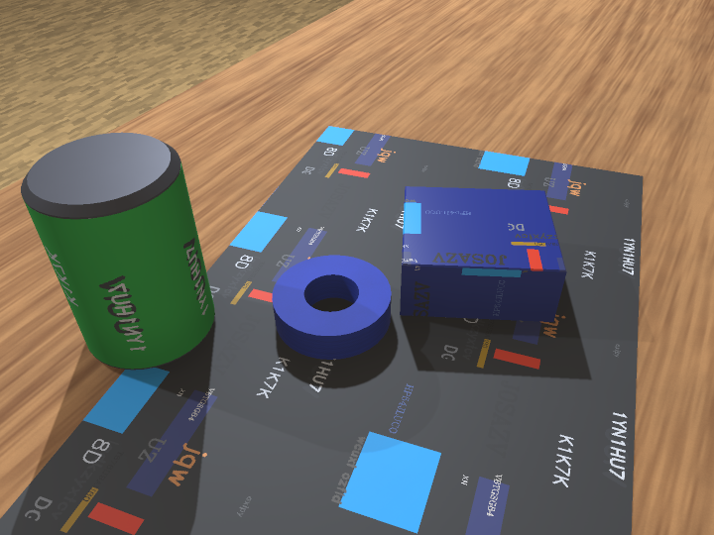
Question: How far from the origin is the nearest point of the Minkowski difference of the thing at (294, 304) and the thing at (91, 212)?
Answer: ~4 cm.

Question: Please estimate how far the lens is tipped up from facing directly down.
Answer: ~50 degrees.

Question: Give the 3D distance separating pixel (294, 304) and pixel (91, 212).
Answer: ~12 cm.

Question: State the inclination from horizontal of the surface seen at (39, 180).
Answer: ~0 degrees.

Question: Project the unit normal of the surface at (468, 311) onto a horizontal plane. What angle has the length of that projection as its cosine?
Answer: ~0 degrees.

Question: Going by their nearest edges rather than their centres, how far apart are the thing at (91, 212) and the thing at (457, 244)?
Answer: ~11 cm.

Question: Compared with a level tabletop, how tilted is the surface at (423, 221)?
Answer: ~0 degrees.

